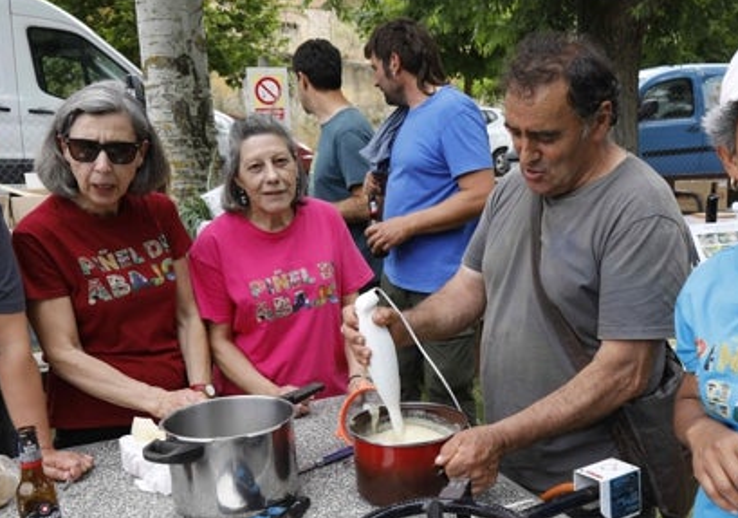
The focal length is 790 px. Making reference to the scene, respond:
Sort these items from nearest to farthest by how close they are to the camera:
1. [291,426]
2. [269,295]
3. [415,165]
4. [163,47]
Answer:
[291,426]
[269,295]
[415,165]
[163,47]

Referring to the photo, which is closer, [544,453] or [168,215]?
[544,453]

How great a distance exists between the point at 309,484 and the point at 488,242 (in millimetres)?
826

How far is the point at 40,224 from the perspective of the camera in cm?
230

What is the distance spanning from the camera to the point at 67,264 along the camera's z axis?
2.28 metres

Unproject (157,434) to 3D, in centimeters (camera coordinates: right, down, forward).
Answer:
(-52, 43, 192)

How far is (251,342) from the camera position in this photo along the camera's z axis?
2538 mm

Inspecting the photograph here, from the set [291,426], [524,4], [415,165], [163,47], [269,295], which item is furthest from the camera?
[524,4]

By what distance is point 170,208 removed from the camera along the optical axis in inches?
102

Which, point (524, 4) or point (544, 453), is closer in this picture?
point (544, 453)

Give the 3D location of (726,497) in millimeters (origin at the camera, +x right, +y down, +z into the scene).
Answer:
(603, 402, 1282)

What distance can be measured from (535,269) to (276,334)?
3.10 ft

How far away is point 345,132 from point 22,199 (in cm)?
185

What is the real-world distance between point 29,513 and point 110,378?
0.74 metres

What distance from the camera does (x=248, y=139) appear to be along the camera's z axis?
266 centimetres

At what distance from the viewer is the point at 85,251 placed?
2.32 meters

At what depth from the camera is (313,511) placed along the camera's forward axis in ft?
5.45

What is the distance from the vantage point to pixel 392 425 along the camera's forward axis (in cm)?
178

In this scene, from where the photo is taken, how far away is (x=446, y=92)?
11.4 feet

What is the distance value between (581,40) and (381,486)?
3.92ft

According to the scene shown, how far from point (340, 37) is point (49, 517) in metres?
28.5

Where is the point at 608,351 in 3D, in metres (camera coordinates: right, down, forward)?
(0.54, 0.21, 1.74)

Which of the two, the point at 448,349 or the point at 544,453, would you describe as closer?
the point at 544,453
